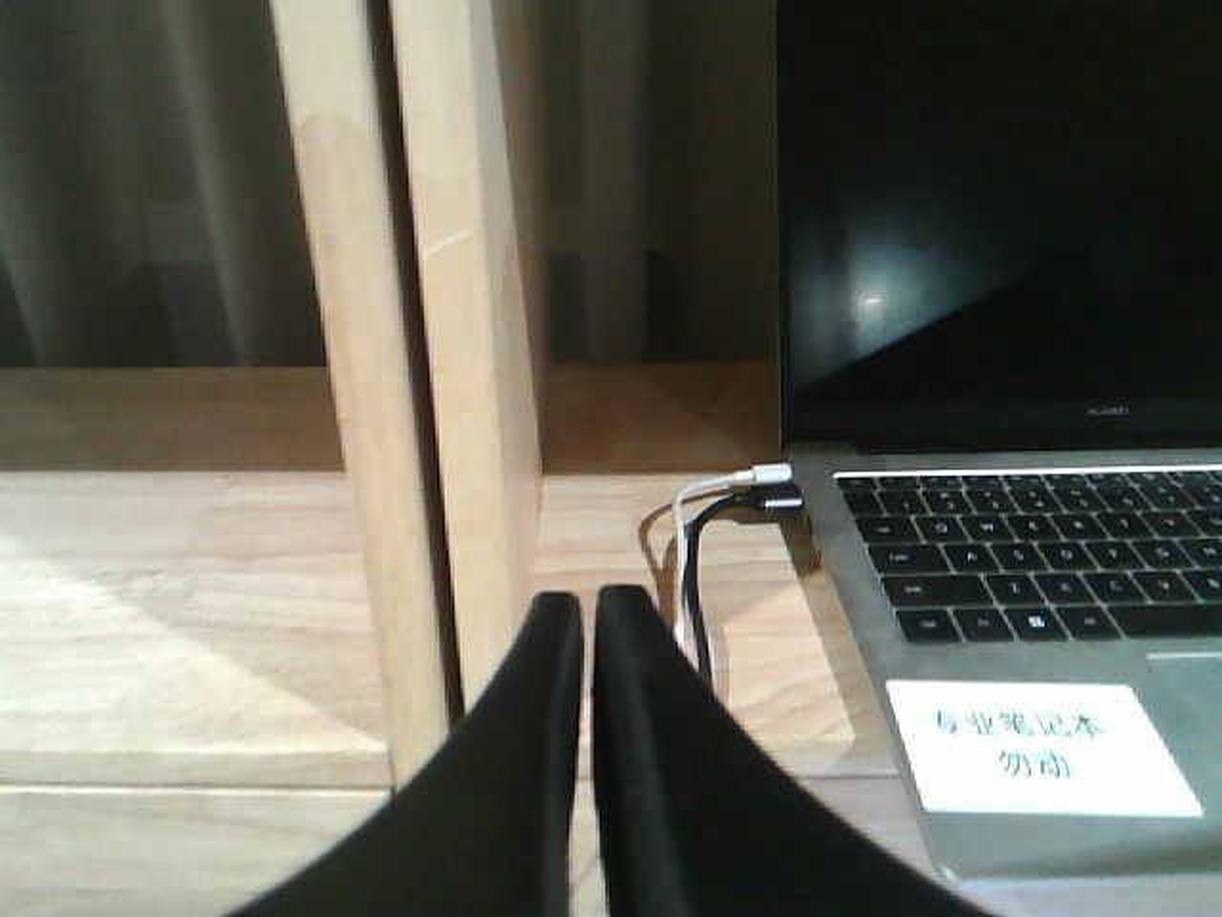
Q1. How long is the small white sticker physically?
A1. Along its longest axis, the small white sticker measures 79 mm.

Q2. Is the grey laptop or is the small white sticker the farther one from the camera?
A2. Comparing the small white sticker and the grey laptop, the more distant object is the grey laptop.

